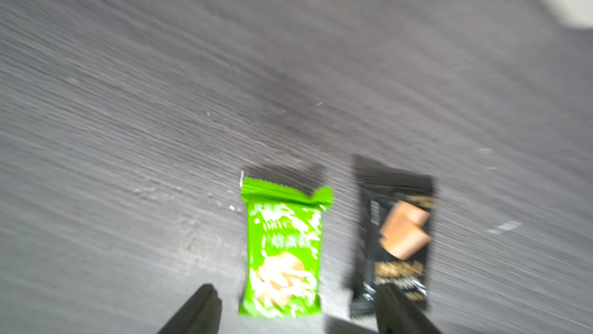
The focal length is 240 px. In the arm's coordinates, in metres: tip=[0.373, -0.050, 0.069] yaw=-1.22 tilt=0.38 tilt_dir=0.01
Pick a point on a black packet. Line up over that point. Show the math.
Black packet: at (390, 186)
Going straight down, the gripper lands at: (280, 247)
Error right in the image ≈ 0.070 m
Error up in the image ≈ 0.031 m
Image right, in the arm's axes = (cos(yaw), sin(yaw)) = (cos(-1.22), sin(-1.22)) = (0.344, -0.939)
Image up, in the arm's axes = (-sin(yaw), cos(yaw)) = (0.939, 0.344)
Move = error right * image right + error up * image up = 0.070 * (0.344, -0.939) + 0.031 * (0.939, 0.344) = (0.053, -0.055) m
New position = tip + move = (0.373, -0.050) + (0.053, -0.055) = (0.426, -0.105) m
Length of the move = sqrt(0.053^2 + (-0.055)^2) = 0.076 m
Lined up before moving (within 0.02 m)? 0.076 >= 0.02, so no
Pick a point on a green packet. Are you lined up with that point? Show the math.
Green packet: at (283, 214)
Going straight down, the gripper lands at: (280, 247)
Error right in the image ≈ 0.002 m
Error up in the image ≈ 0.018 m
Image right, in the arm's axes = (cos(yaw), sin(yaw)) = (cos(-1.22), sin(-1.22)) = (0.344, -0.939)
Image up, in the arm's axes = (-sin(yaw), cos(yaw)) = (0.939, 0.344)
Move = error right * image right + error up * image up = 0.002 * (0.344, -0.939) + 0.018 * (0.939, 0.344) = (0.018, 0.004) m
New position = tip + move = (0.373, -0.050) + (0.018, 0.004) = (0.391, -0.046) m
Length of the move = sqrt(0.018^2 + 0.004^2) = 0.018 m
Lined up (within 0.02 m)? 0.018 < 0.02, so yes
